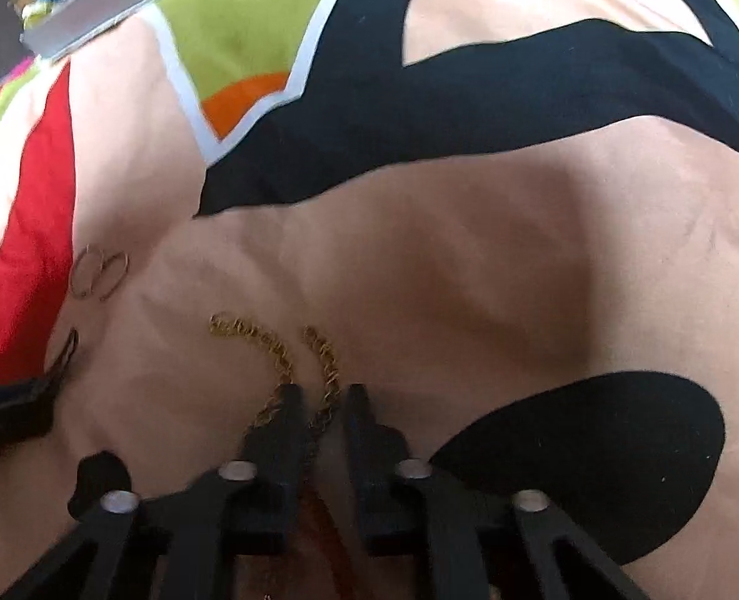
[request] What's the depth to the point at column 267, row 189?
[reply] Roughly 14.4 cm.
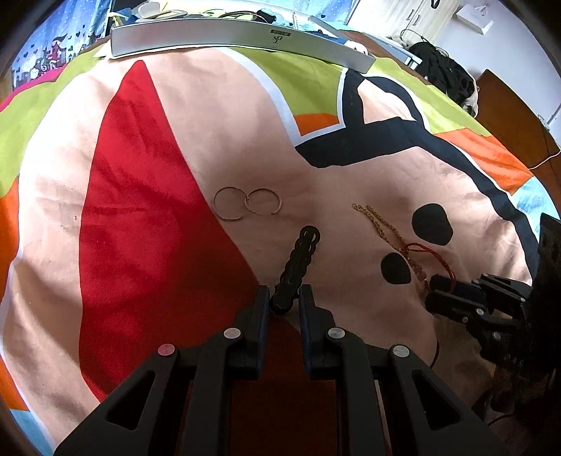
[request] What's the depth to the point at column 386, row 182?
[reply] Roughly 22.0 cm.
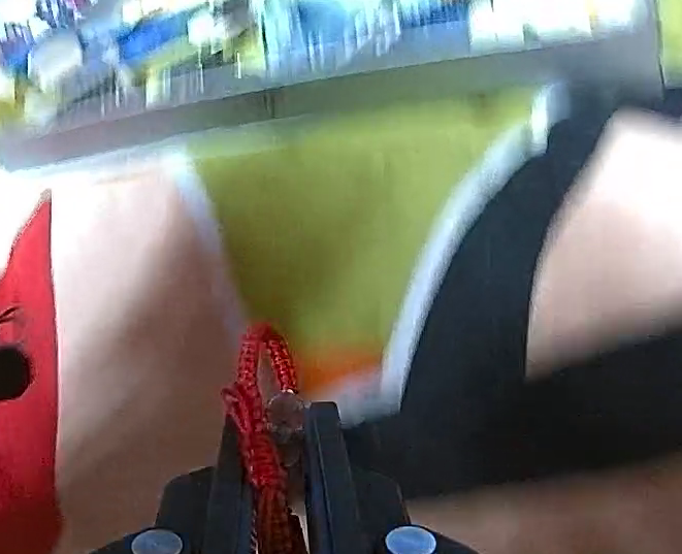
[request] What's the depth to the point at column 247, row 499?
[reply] Roughly 9.1 cm.
